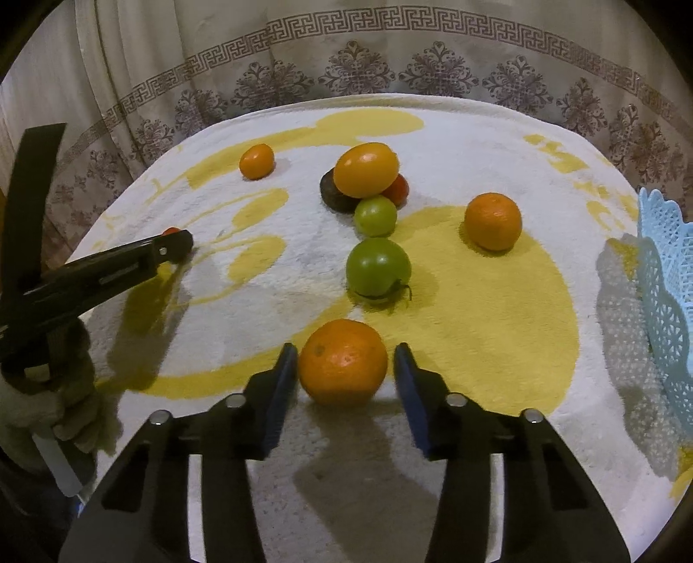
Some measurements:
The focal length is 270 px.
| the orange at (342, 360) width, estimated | 3.7 centimetres |
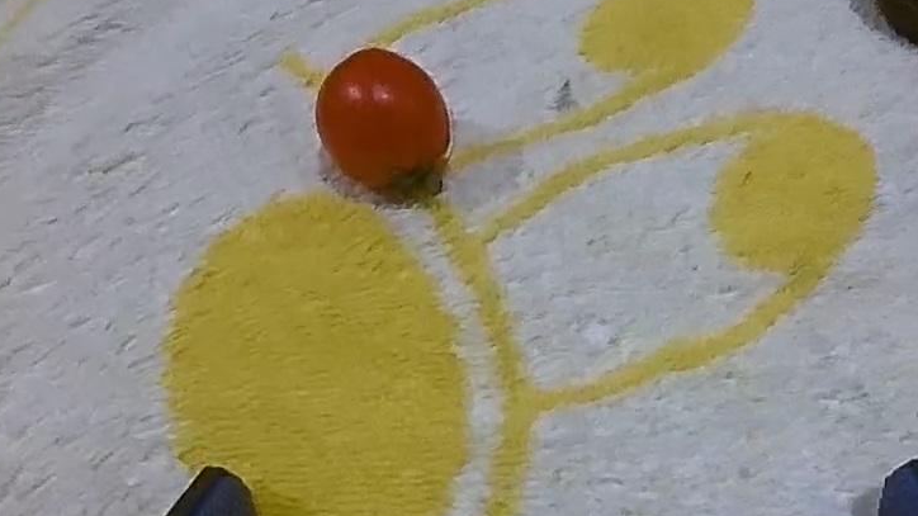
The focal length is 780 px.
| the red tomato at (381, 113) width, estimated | 2.4 centimetres |
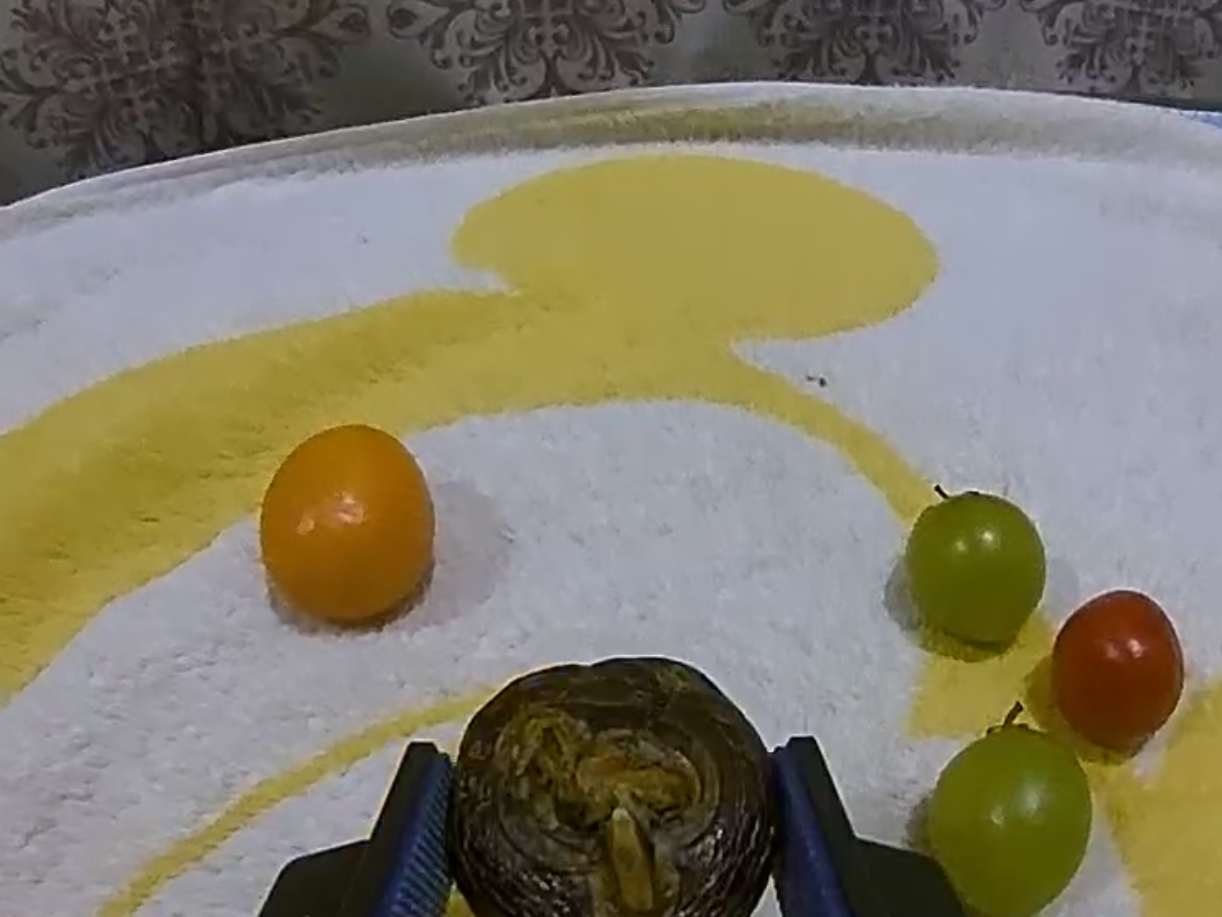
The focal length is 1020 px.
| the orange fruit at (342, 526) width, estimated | 3.6 centimetres |
